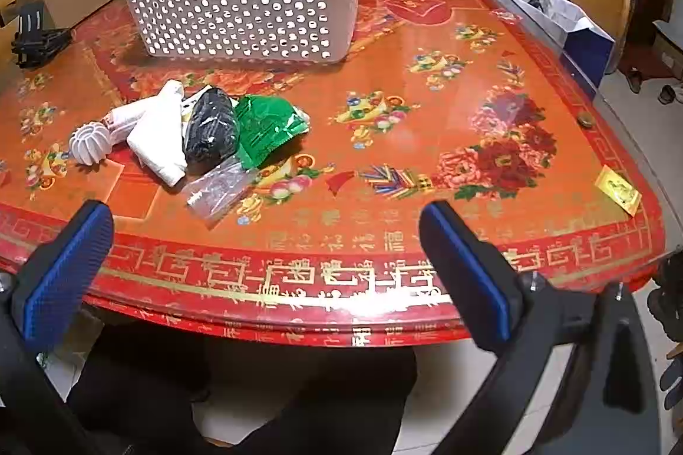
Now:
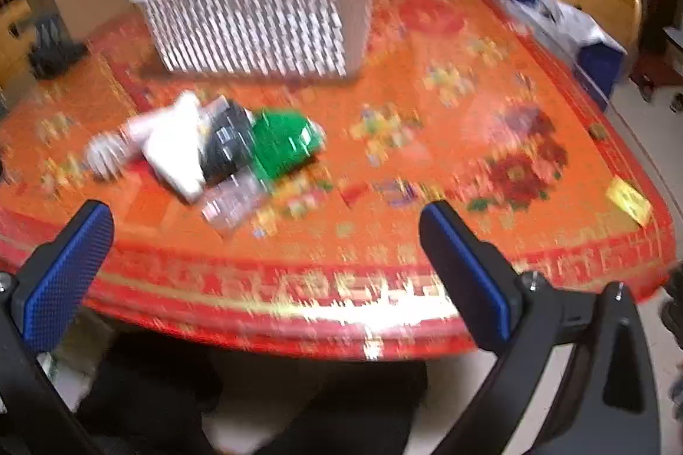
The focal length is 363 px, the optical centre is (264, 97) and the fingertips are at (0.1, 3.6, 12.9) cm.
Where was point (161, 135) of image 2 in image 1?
[145, 123]
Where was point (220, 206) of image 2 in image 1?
[205, 195]
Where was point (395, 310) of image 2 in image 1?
[383, 298]
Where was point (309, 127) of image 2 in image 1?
[294, 114]
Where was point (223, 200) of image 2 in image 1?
[209, 189]
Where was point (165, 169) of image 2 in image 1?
[149, 157]
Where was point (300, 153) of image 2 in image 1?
[285, 140]
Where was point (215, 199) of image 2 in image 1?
[201, 189]
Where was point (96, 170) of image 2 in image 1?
[80, 159]
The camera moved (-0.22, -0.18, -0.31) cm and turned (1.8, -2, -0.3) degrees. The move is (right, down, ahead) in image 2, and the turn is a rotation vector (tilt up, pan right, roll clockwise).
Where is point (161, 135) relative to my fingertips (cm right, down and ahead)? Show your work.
In image 1: (145, 123)
Lens distortion: small
Corrected for the turn = (145, 123) rotated by (-1.8, 2, 0.3) degrees = (158, 134)
Disparity in x = 158 - 161 = -3 px, too small to triangulate
Depth ~ 32.9 cm
Right of the camera ~ -9.6 cm
Down from the camera ~ 3.5 cm
From the fingertips = (right, down, depth) - fingertips = (-9.6, 3.5, 32.9) - (0.1, 3.6, 12.9) = (-9.7, -0.1, 20.0) cm
Between the fingers? no
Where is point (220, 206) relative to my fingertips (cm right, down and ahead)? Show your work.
In image 1: (205, 195)
Lens distortion: small
Corrected for the turn = (205, 195) rotated by (-1.8, 2, 0.3) degrees = (217, 207)
Disparity in x = 217 - 220 = -3 px, too small to triangulate
Depth ~ 27.3 cm
Right of the camera ~ -3.5 cm
Down from the camera ~ 8.6 cm
From the fingertips = (right, down, depth) - fingertips = (-3.5, 8.6, 27.3) - (0.1, 3.6, 12.9) = (-3.6, 5.0, 14.4) cm
Between the fingers? no
